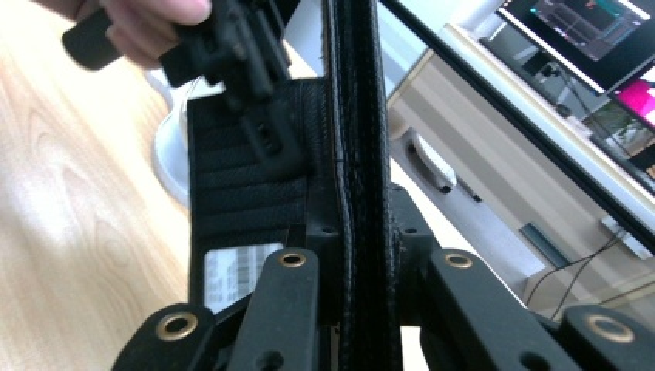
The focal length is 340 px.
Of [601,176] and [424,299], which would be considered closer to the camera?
[424,299]

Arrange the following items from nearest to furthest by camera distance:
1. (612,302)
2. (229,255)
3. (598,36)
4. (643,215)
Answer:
1. (229,255)
2. (643,215)
3. (612,302)
4. (598,36)

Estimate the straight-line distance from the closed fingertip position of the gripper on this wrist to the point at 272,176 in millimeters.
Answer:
70

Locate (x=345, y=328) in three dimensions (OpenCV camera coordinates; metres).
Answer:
(0.004, 0.032, 0.075)

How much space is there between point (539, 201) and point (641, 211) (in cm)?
38.0

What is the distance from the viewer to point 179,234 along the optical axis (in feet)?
0.965

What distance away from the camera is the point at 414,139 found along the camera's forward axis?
2115 mm

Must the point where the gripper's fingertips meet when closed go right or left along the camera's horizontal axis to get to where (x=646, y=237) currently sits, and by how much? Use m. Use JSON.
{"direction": "right", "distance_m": 0.818}

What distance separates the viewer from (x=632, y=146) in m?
1.602

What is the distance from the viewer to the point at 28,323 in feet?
0.665

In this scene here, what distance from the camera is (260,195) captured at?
0.171 metres

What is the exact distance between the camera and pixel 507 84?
113.6cm

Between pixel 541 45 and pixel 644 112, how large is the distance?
47.7cm

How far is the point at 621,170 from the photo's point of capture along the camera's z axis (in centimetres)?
119.3

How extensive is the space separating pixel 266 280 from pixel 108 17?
0.197 m

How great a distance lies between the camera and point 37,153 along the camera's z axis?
0.272 metres

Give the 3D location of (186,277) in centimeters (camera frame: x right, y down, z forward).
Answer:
(-11.4, 7.5, 27.2)

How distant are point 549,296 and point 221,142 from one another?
1.700m

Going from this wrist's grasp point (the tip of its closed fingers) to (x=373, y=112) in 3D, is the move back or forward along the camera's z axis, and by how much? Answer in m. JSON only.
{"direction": "back", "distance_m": 0.026}

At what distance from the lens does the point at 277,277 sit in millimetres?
65

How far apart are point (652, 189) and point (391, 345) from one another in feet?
5.152

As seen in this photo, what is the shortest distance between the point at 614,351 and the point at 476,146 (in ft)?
4.859

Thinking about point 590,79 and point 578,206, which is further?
point 590,79

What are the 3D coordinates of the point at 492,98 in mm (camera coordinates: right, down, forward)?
(502, -264, 1017)

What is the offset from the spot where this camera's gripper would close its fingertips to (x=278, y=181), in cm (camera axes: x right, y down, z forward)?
(-3.3, -0.8, 6.0)

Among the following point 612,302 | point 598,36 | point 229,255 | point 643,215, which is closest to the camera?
point 229,255

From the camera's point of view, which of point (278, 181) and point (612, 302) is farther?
point (612, 302)
